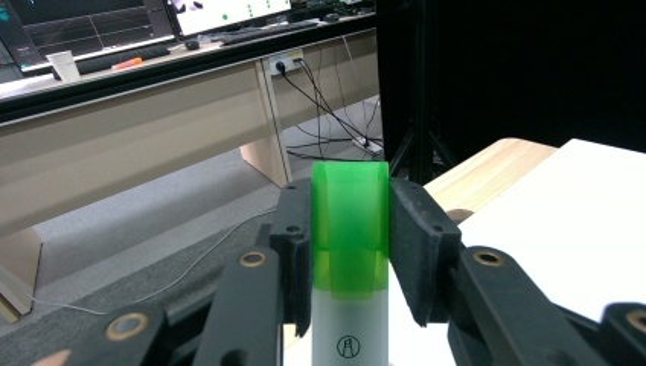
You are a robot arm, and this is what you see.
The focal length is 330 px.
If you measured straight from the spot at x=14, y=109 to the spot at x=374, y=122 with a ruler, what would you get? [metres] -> 1.652 m
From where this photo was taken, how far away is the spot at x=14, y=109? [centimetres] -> 70.9 cm
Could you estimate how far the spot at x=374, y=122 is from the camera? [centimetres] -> 202.4 cm
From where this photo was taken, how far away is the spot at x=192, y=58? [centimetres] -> 82.7 cm
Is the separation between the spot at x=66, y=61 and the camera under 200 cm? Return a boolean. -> True
